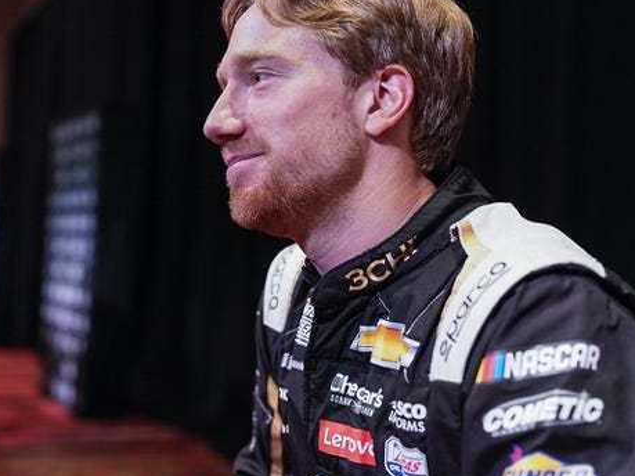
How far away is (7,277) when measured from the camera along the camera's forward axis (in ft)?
28.5

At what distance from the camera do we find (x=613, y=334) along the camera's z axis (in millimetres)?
822

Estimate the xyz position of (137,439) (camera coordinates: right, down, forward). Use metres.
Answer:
(-0.95, 1.07, 4.74)

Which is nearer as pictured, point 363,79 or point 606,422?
point 606,422

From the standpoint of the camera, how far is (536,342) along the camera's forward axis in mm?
827

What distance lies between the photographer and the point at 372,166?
1168 mm

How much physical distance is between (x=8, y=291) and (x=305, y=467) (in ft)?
26.7

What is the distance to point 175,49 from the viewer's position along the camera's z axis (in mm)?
5192

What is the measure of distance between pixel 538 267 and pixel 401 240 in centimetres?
25

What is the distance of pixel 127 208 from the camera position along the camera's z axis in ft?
17.1

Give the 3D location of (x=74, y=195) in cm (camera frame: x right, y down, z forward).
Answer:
(-156, -27, 574)

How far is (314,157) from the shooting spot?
45.1 inches

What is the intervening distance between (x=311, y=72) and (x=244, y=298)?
10.7ft

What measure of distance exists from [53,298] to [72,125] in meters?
1.16

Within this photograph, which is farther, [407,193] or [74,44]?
[74,44]

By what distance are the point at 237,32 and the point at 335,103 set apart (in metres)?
0.18

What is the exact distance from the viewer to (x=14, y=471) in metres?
4.00

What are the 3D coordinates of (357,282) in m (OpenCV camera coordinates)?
(0.05, 0.05, 1.09)

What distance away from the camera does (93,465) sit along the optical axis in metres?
4.14

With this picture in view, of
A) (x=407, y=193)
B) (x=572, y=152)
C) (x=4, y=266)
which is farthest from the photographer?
(x=4, y=266)

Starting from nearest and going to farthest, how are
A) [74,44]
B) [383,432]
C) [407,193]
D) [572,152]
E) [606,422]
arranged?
[606,422], [383,432], [407,193], [572,152], [74,44]

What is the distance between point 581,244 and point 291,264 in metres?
1.28

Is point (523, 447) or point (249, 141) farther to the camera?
point (249, 141)
